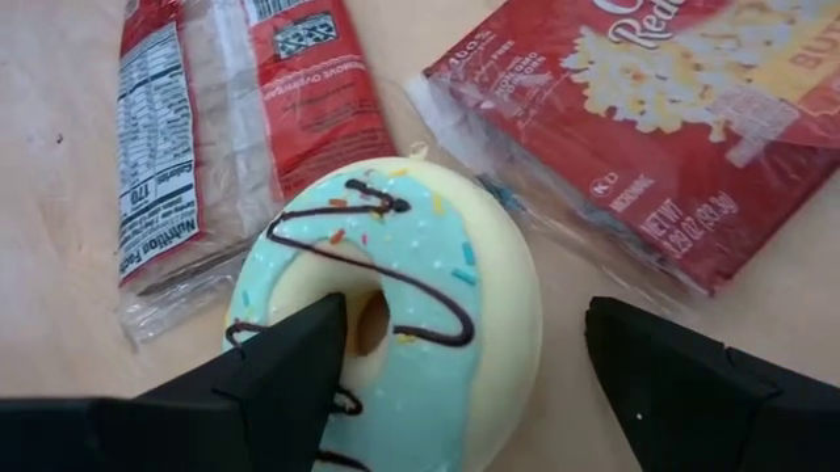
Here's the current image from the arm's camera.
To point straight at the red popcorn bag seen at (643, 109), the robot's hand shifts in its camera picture up.
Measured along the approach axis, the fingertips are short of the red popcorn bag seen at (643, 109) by 1.7 cm.
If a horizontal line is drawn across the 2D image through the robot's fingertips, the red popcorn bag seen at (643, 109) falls above it.
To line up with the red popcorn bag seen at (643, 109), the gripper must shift right.
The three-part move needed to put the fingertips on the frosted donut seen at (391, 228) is 1.7 cm to the left, 2.5 cm up and 0.8 cm back.
